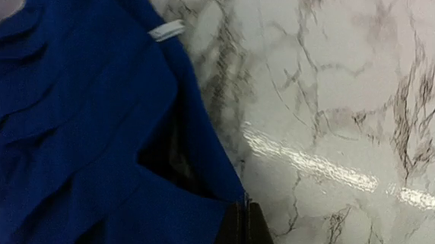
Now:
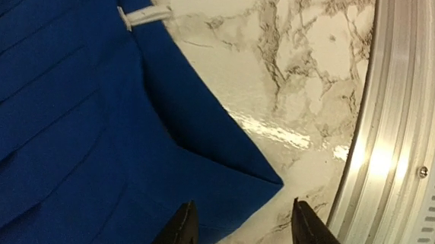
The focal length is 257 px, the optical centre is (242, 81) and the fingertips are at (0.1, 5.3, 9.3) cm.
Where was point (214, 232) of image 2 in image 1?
out of view
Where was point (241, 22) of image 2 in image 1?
[380, 116]
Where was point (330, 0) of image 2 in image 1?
out of view
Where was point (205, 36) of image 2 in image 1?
[352, 130]
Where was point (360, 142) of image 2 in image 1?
out of view
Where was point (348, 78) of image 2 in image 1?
out of view
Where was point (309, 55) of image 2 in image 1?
[430, 144]
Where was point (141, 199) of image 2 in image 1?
out of view
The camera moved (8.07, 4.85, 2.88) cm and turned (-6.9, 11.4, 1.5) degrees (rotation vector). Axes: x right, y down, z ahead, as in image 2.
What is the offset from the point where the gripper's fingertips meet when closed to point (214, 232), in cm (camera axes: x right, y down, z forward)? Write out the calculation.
Same point in image 1: out of view, so can't triangulate
Estimated depth: about 16.0 cm
Right of the camera: about -1.9 cm
Down from the camera: about 10.8 cm
Offset = (right, down, depth) - fingertips = (-1.9, 10.8, 16.0) - (0.1, 5.3, 9.3) = (-2.0, 5.5, 6.7) cm
Between the fingers? no
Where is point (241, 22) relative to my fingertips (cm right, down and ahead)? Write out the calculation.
Same point in image 1: (380, 116)
Lens distortion: too large to triangulate
Estimated depth: about 19.6 cm
Right of the camera = (x - centre x) * depth / focal length = (241 - 242) * 19.6 / 257 = -0.1 cm
Down from the camera = (y - centre y) * depth / focal length = (22 - 81) * 19.6 / 257 = -4.5 cm
Offset = (right, down, depth) - fingertips = (-0.1, -4.5, 19.6) - (0.1, 5.3, 9.3) = (-0.2, -9.8, 10.3) cm
Between the fingers? no
